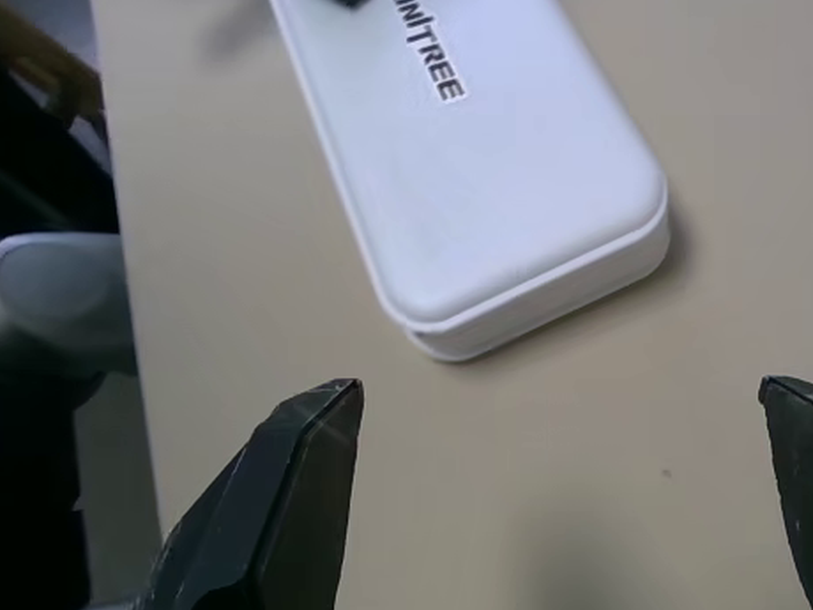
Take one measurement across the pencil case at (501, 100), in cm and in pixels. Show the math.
Real size ≈ 8.7 cm
Edge pixels: (328, 165), (597, 65)
Size in the image = sqrt((597 - 328)^2 + (165 - 65)^2) = 287 px
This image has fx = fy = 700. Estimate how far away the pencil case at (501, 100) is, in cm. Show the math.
Depth = focal length * real size / size in the image = 700 * 8.7 / 287 = 21.2 cm
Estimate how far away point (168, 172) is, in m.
0.259
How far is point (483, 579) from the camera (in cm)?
18.3
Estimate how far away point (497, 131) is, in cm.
20.5
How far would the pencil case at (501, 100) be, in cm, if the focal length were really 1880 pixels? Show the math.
Depth = focal length * real size / size in the image = 1880 * 8.7 / 287 = 57.0 cm
